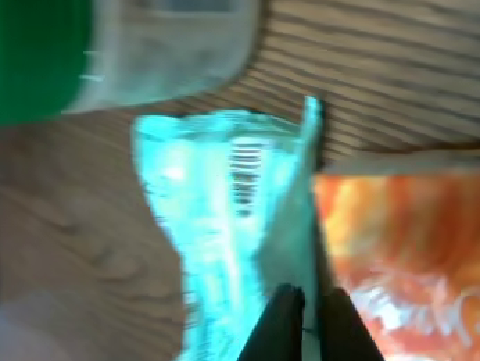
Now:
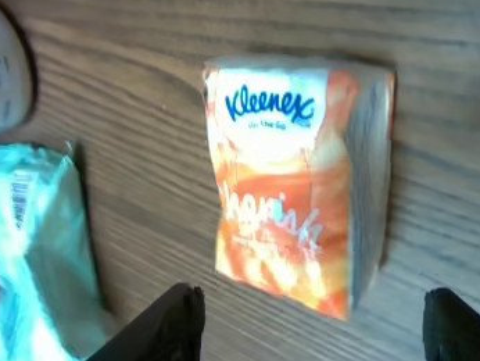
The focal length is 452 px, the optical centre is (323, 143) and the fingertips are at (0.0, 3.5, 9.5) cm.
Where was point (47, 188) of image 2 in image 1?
[289, 158]
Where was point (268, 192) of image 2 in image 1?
out of view
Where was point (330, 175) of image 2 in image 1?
out of view
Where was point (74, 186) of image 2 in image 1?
[313, 161]
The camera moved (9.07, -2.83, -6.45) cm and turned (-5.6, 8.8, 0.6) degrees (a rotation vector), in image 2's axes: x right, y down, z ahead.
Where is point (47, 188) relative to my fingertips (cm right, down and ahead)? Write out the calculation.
Match in image 1: (289, 158)
Lens distortion: small
Without the rotation = (289, 158) rotated by (5.6, -8.8, -0.6) degrees = (218, 114)
Shift in x = 218 − 47 = 171 px
Pixels from centre = 218 − 323 = -105 px
Depth = (focal length × move right − pixels from centre × move ahead) / shift = (452 × 9.07 − (-105) × (-6.45)) / 171 = (4099.64 − 677.25) / 171 = 3422.39 / 171 = 20.0 cm
Right of the camera = (x − centre x) × depth / focal length = (47 − 323) × 20.0 / 452 = -12.2 cm
Down from the camera = (y − centre y) × depth / focal length = (188 − 143) × 20.0 / 452 = 2.0 cm
Offset = (right, down, depth) − fingertips = (-12.2, 2.0, 20.0) − (0.0, 3.5, 9.5) = (-12.2, -1.5, 10.5) cm
Would closing now pinch that exact spot? no
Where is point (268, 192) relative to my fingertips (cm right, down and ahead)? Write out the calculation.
Match in image 1: out of view, so can't triangulate
Estimated depth ≈ 12.7 cm
Right of the camera = (x − centre x) × depth / focal length = (268 − 323) × 12.7 / 452 = -1.5 cm
Down from the camera = (y − centre y) × depth / focal length = (192 − 143) × 12.7 / 452 = 1.4 cm
Offset = (right, down, depth) − fingertips = (-1.5, 1.4, 12.7) − (0.0, 3.5, 9.5) = (-1.5, -2.1, 3.2) cm
Would closing now pinch that exact spot? no
